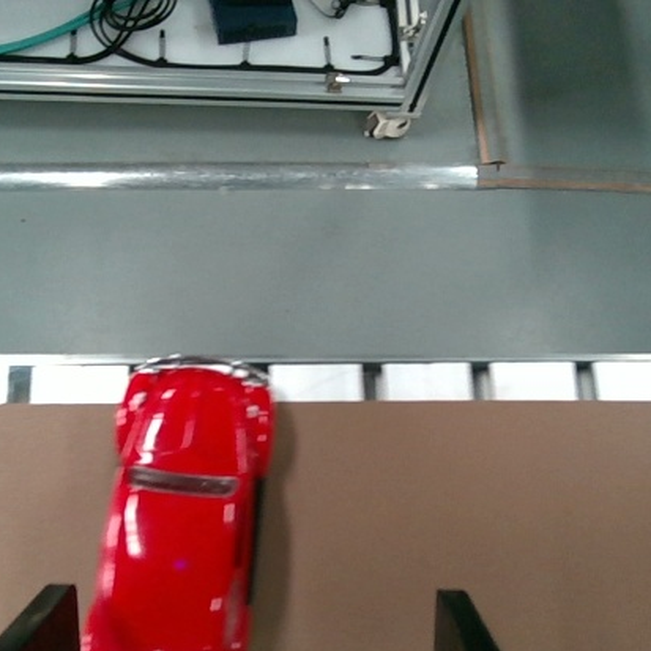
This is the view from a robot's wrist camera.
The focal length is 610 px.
[request] Vertical misalignment, gripper frame, to the little red toy car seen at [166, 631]: how much and which way?
[reply] 0.004 m down
[request] Does the little red toy car sit on the left-hand side of the gripper in this picture?
1. No
2. Yes
[reply] 2.
[request] Tell me the distance from the camera to the little red toy car.
1. 0.271 m
2. 0.468 m
3. 0.091 m
4. 0.157 m
[reply] 4.
